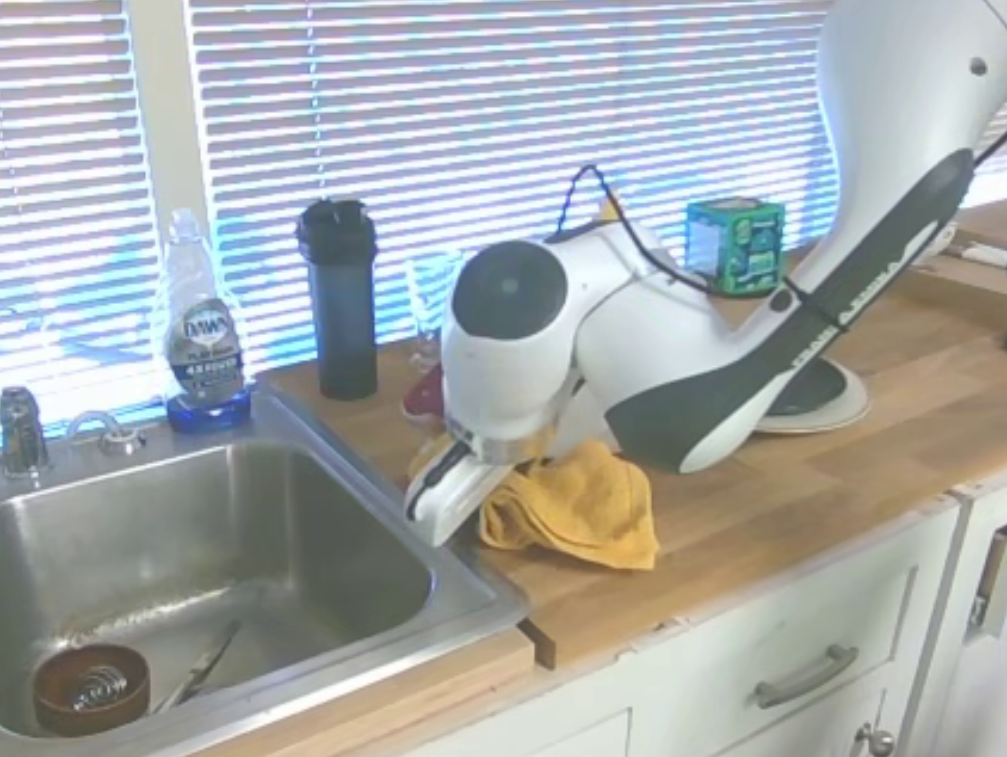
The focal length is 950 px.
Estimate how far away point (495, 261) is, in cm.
58.9
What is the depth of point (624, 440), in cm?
61.4
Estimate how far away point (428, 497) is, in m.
0.714
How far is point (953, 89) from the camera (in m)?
0.506
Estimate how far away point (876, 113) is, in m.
0.520
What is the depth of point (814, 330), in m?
0.556
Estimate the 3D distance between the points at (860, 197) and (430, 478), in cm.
33.5
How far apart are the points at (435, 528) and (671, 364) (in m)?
0.237
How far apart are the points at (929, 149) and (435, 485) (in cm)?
38.2
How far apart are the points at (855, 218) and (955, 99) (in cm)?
7.6
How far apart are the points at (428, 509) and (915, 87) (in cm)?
41.3
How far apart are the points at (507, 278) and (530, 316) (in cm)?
3.0
